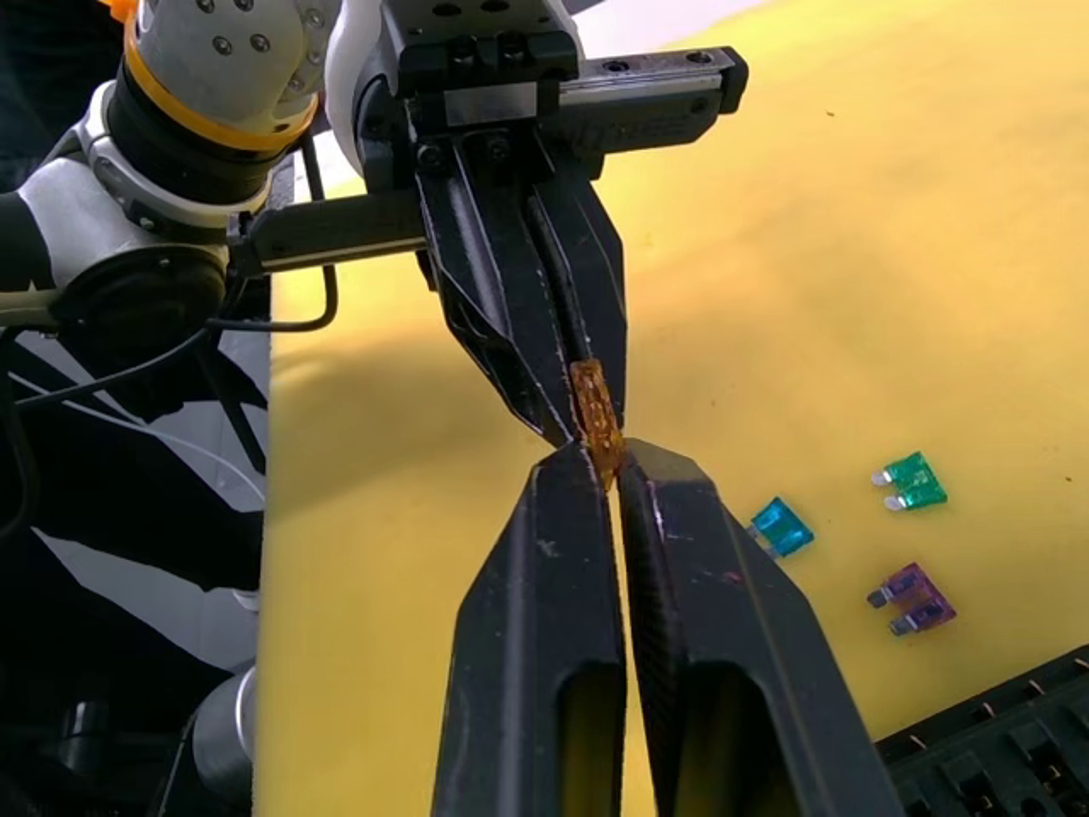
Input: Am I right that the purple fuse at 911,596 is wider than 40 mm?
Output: Nope
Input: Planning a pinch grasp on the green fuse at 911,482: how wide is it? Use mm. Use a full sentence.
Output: The width of the green fuse at 911,482 is 17 mm.
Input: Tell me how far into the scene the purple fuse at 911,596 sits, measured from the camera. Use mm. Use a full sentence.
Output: The range from the camera to the purple fuse at 911,596 is 199 mm.
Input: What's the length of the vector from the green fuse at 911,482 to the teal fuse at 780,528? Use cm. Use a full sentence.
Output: The teal fuse at 780,528 lies at a distance from the green fuse at 911,482 of about 4.6 cm.
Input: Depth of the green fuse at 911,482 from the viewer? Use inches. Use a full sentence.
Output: The depth of the green fuse at 911,482 is 8.7 in.
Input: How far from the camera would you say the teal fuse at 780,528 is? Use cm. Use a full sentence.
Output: In camera coordinates, the teal fuse at 780,528 has a depth of 22.0 cm.
